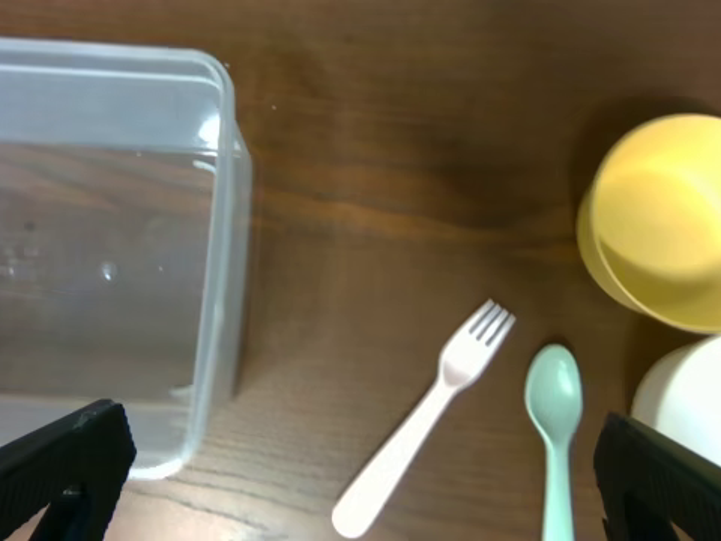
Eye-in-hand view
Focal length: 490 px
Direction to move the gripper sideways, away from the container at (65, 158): right.
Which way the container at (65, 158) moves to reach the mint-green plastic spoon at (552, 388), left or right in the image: right.
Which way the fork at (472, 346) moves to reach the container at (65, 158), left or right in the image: left.
